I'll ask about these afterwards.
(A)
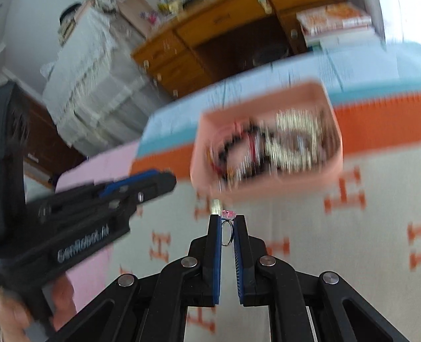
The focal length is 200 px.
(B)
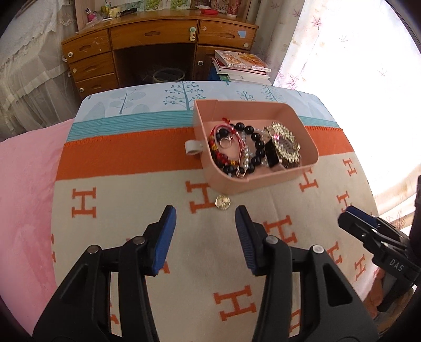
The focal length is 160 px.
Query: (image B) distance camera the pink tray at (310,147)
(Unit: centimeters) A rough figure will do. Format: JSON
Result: {"result_cm": 22}
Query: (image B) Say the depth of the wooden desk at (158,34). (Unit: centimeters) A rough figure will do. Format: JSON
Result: {"result_cm": 64}
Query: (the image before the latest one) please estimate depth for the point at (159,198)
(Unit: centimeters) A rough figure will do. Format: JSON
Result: {"result_cm": 34}
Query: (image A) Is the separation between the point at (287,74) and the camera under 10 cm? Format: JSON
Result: {"result": false}
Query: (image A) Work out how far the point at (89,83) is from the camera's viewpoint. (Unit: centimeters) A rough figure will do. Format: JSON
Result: {"result_cm": 122}
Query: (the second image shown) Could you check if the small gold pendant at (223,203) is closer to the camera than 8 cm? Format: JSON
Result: {"result": false}
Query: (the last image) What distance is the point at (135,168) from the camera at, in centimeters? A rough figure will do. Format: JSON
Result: {"result_cm": 21}
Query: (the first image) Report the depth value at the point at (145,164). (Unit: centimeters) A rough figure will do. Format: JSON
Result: {"result_cm": 42}
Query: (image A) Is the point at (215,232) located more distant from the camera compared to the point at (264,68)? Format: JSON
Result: {"result": false}
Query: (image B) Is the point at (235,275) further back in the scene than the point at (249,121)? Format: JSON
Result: {"result": false}
